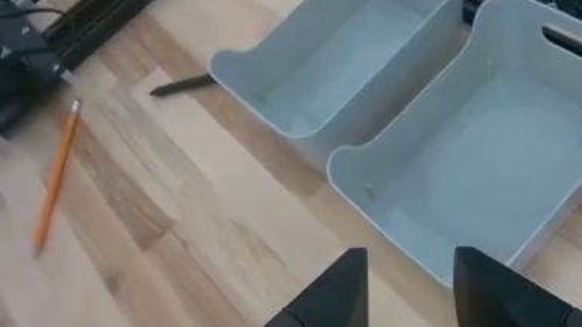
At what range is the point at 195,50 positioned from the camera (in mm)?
579

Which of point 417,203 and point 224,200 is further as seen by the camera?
point 224,200

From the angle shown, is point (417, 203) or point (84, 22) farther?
point (84, 22)

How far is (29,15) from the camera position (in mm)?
702

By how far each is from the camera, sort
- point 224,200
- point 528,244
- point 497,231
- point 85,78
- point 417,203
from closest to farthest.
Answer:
point 528,244, point 497,231, point 417,203, point 224,200, point 85,78

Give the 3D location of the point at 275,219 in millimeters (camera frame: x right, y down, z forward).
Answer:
(-12, 49, 430)

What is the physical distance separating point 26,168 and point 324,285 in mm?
586

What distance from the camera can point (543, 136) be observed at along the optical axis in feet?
1.202

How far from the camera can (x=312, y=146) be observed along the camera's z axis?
368mm

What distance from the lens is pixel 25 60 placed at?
0.622 metres

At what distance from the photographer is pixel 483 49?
15.07 inches

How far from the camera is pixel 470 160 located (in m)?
0.382

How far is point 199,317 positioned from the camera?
415mm

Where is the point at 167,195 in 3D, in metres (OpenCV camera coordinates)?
(-0.115, 0.031, 0.492)

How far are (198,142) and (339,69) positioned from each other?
0.158 m

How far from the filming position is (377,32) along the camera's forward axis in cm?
48.5

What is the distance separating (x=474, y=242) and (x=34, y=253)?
42.6cm

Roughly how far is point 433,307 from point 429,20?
212 mm

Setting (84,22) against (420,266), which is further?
(84,22)

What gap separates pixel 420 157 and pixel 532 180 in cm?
9.1

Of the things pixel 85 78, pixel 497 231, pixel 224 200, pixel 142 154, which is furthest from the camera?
pixel 85 78

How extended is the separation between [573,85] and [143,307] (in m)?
0.398

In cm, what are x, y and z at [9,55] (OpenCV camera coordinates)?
(-31.4, -12.1, 60.9)
